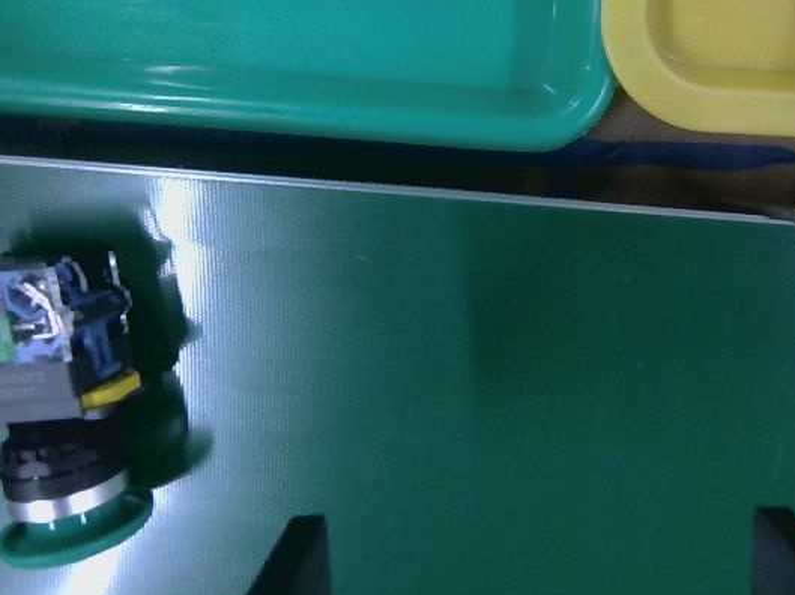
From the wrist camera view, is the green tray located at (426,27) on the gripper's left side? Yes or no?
yes

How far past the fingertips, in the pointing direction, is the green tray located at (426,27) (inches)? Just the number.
3.9

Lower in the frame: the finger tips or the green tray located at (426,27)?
the finger tips

